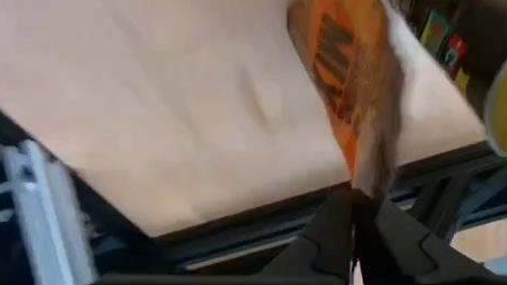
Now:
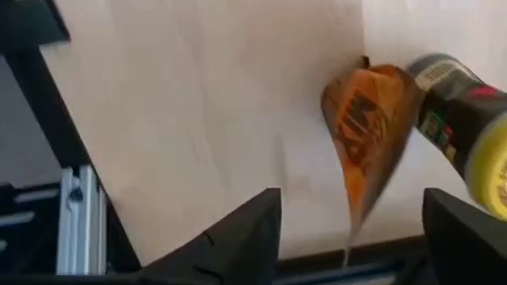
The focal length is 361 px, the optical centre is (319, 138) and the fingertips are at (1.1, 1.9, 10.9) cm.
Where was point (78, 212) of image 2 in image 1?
[36, 191]
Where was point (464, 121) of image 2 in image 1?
[483, 30]
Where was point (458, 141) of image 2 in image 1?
[474, 62]
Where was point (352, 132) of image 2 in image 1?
[330, 75]
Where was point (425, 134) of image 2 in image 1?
[425, 47]
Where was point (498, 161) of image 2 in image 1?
out of view
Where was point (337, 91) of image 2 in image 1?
[303, 17]
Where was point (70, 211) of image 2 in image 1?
[26, 192]
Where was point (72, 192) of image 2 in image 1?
[22, 172]
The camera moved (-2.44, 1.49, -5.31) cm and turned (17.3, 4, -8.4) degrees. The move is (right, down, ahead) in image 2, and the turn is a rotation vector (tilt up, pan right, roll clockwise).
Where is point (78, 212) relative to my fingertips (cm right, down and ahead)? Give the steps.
In image 1: (36, 191)
Lens distortion: small
Corrected for the turn = (36, 191) rotated by (-17.3, -4, 8.4) degrees = (-47, 266)
Disparity in x = -47 - 78 = -125 px
Pixels from centre = -47 - 319 = -366 px
Depth = (focal length * move right - pixels from centre * move ahead) / disparity = (361 * (-2.44) - (-366) * (-5.31)) / (-125) = (-880.84 - 1943.46) / (-125) = -2824.3 / (-125) = 22.6 cm
Right of the camera ≈ -15.3 cm
Down from the camera ≈ 4.7 cm
From the fingertips = (right, down, depth) - fingertips = (-15.3, 4.7, 22.6) - (1.1, 1.9, 10.9) = (-16.4, 2.8, 11.7) cm
Between the fingers? no
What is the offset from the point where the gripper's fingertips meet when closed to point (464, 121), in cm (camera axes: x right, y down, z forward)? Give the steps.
In image 1: (483, 30)
Lens distortion: small
Corrected for the turn = (483, 30) rotated by (-17.3, -4, 8.4) degrees = (454, 165)
Disparity in y = 165 - 121 = 44 px
Pixels from centre = 165 - 138 = 27 px
Depth = (focal length * move down - pixels from centre * move ahead) / disparity = (361 * 1.49 - 27 * (-5.31)) / 44 = (537.89 - (-143.37)) / 44 = 681.26 / 44 = 15.5 cm
Right of the camera = (x - centre x) * depth / focal length = (464 - 319) * 15.5 / 361 = 6.2 cm
Down from the camera = (y - centre y) * depth / focal length = (121 - 138) * 15.5 / 361 = -0.7 cm
From the fingertips = (right, down, depth) - fingertips = (6.2, -0.7, 15.5) - (1.1, 1.9, 10.9) = (5.1, -2.6, 4.6) cm
Between the fingers? no
